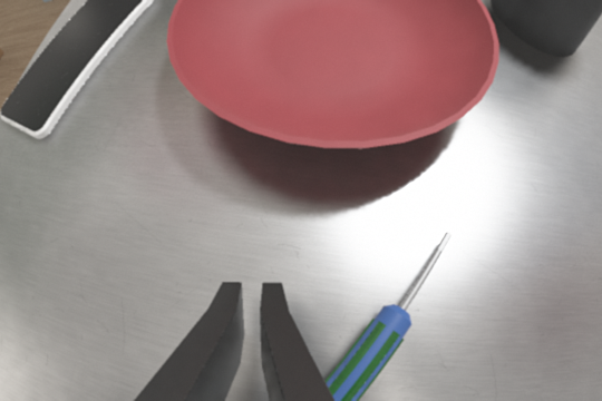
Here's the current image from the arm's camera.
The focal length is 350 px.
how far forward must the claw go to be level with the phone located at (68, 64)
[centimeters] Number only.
13.0
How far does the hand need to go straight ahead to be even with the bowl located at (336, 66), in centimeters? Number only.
10.1
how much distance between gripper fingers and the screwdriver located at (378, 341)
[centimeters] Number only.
5.3
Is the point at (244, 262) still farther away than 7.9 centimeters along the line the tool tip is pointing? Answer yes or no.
no
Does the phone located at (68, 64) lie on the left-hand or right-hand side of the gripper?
left
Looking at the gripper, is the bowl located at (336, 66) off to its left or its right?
right
